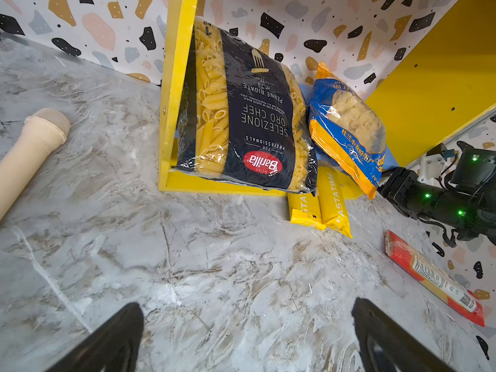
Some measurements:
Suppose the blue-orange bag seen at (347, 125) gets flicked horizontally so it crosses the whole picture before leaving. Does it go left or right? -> left
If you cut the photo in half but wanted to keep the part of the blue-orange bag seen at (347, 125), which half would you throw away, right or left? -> left
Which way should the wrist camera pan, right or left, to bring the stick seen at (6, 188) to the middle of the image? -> left
